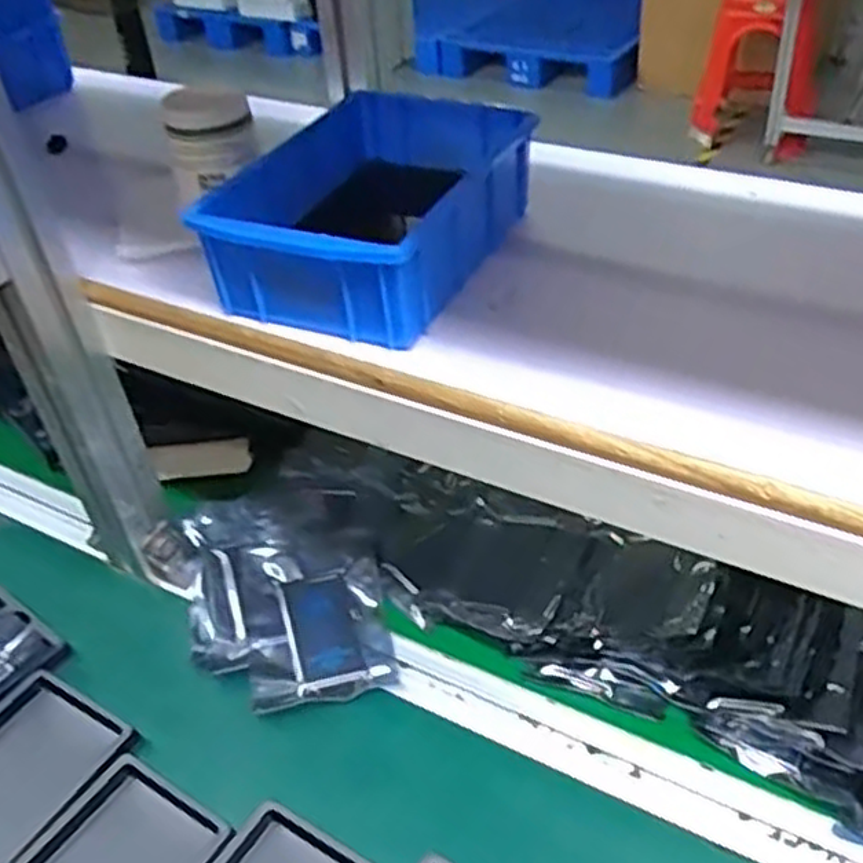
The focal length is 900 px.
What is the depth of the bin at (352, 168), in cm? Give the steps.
Edge pixels: (181, 217), (523, 217)
Real size ≈ 20.4 cm
Size in pixels = 523 − 181 = 342 px
Distance = focal length × real size ÷ size in pixels = 900 × 20.4 ÷ 342 = 53.7 cm
